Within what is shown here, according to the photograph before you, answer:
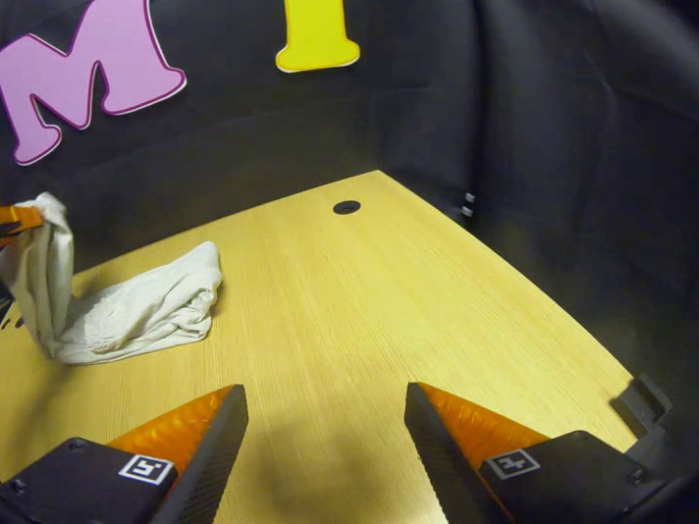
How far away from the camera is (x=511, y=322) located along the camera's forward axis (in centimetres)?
32.5

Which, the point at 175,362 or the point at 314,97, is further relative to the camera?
the point at 314,97

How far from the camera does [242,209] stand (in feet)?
2.140

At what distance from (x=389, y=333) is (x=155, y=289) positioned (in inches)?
13.82

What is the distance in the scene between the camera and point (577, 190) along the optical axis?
51.3 centimetres

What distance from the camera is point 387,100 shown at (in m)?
0.596

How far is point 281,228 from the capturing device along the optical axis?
0.577 metres

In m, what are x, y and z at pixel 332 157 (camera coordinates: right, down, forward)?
(-0.034, -0.259, 0.654)

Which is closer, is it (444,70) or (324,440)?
(324,440)

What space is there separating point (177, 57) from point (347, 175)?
1.545 ft

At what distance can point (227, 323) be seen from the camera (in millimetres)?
395

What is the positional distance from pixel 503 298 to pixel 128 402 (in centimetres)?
49.5

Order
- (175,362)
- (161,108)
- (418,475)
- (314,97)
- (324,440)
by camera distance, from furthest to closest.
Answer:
(314,97) > (161,108) > (175,362) > (324,440) > (418,475)

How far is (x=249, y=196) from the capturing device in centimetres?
63.7

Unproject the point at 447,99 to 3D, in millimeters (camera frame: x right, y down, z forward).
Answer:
(239, -428, 625)

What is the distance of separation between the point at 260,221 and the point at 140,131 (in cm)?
31.4

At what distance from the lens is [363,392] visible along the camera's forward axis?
0.950 feet

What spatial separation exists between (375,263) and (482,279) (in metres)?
0.154

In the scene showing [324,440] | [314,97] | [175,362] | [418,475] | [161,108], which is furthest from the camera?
[314,97]

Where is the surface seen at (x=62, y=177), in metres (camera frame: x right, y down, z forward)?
(-0.535, -0.183, 0.384)

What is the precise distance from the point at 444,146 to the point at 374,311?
21.53 inches

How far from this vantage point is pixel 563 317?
31.0 cm

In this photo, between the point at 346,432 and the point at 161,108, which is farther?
the point at 161,108
